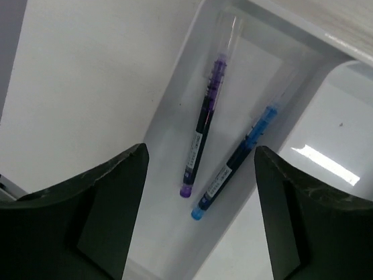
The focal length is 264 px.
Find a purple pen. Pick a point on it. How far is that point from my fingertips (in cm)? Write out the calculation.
Where the fingertips would meet: pixel (200, 151), depth ≈ 14.9 cm
Purple pen: pixel (201, 129), depth ≈ 19.1 cm
Forward = object depth - fingertip depth = 19.1 - 14.9 = 4.2 cm
Right of the fingertips ≈ -0.1 cm
Down from the fingertips ≈ -1.1 cm
Straight-line distance = √(forward² + right² + down²) = √(4.2² + (-0.1)² + (-1.1)²) = 4.3 cm
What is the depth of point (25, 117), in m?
0.25
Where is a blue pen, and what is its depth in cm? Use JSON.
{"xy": [235, 162], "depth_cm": 19.4}
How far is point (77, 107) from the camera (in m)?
0.23
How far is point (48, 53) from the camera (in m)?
0.22
